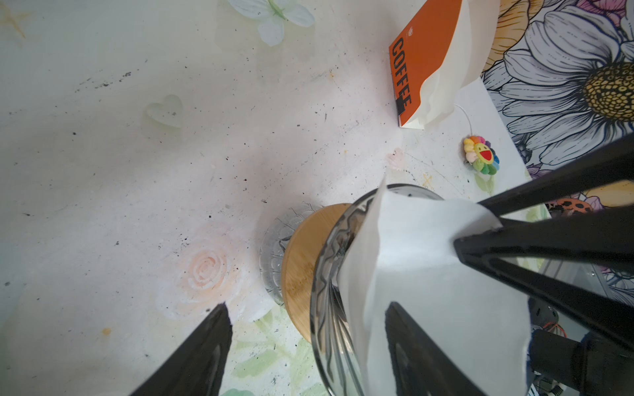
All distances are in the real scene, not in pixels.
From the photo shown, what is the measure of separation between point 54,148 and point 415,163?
1.371 ft

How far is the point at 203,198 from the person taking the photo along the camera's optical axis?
23.4 centimetres

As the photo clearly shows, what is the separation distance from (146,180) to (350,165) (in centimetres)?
23.3

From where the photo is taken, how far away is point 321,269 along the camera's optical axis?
9.8cm

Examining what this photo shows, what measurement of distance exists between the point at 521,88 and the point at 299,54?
1.585ft

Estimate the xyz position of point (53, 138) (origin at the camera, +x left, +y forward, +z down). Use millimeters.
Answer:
(226, 197, -43)

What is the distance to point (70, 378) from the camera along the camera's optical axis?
0.596 feet

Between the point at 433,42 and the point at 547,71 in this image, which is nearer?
the point at 433,42

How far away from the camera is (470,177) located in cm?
39.1

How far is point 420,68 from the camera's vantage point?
29.4cm

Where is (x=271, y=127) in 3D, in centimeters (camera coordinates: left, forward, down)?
(4.6, 27.0, -7.1)

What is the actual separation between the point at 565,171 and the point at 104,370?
335 millimetres

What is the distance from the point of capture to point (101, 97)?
0.698ft

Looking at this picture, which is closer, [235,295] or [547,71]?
[235,295]

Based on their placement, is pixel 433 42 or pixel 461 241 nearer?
pixel 461 241

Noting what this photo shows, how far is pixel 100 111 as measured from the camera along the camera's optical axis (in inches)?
8.32

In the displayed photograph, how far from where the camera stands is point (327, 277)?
0.340 ft
